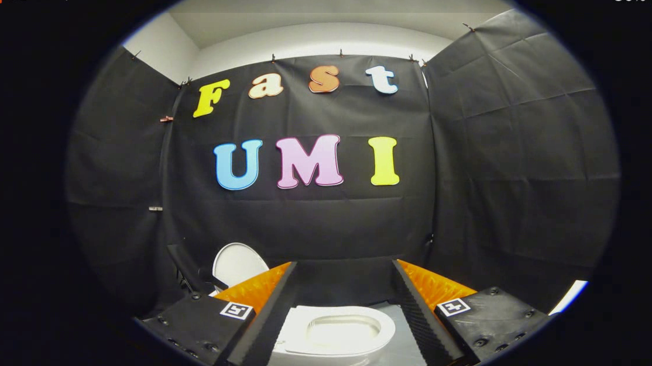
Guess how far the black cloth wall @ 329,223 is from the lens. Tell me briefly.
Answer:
1023 mm from the camera.
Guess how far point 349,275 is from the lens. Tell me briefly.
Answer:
1019 mm from the camera.
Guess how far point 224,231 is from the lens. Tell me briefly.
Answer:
1026 mm from the camera.
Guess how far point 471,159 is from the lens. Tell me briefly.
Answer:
720 mm from the camera.
